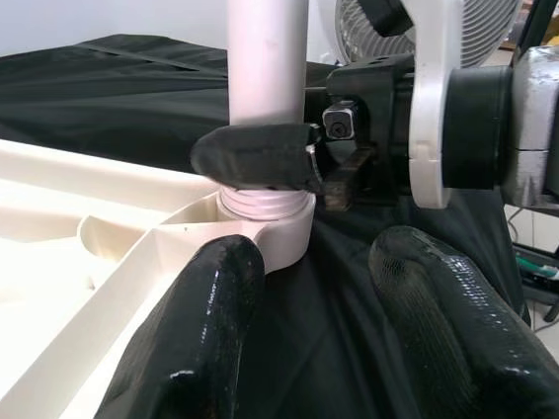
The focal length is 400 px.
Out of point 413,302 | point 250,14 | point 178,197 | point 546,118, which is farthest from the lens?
point 178,197

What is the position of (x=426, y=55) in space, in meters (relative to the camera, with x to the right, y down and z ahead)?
(0.048, -0.050, 0.131)

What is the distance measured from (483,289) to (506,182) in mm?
85

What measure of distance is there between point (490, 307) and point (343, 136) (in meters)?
0.099

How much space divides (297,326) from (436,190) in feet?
0.374

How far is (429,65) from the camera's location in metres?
0.131

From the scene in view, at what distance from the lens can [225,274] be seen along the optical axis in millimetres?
75

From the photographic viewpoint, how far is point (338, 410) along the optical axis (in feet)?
0.599

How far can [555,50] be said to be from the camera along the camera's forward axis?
0.406 feet

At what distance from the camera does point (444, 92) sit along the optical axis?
0.436ft

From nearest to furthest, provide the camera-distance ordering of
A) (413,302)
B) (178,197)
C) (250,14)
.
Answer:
(413,302) < (250,14) < (178,197)

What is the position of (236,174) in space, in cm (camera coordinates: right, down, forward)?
(-1.9, -1.5, 17.7)

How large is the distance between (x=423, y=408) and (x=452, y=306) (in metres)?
0.019

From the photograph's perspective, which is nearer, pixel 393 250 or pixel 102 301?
pixel 393 250

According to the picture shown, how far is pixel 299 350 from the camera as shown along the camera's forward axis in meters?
0.208

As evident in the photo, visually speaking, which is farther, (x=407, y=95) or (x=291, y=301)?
(x=291, y=301)

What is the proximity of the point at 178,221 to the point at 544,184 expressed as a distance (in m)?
0.156

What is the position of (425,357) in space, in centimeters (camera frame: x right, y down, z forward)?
(2.5, 2.5, 6.8)

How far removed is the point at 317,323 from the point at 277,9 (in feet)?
0.519

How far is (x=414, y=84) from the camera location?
0.139 meters

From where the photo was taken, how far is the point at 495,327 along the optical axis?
59 mm

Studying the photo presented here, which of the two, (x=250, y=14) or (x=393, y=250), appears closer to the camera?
(x=393, y=250)

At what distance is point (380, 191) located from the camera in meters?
0.160
